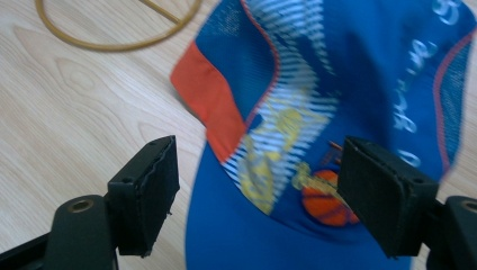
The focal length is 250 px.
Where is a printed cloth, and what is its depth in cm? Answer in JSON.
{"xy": [314, 113], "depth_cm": 13.3}
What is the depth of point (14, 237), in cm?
15.6
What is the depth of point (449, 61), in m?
0.130
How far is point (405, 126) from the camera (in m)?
0.121
